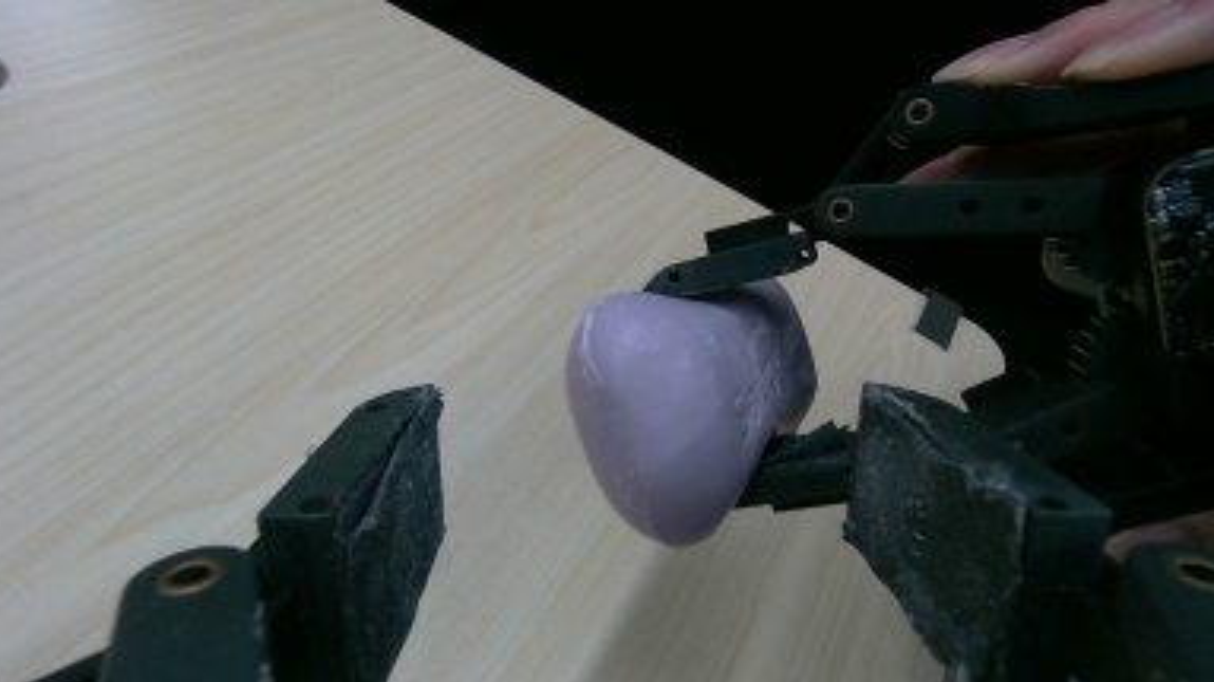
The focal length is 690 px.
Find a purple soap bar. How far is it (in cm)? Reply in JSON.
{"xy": [692, 372], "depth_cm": 13.0}
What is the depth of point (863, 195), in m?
0.136
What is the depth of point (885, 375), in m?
0.353
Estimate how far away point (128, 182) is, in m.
0.312
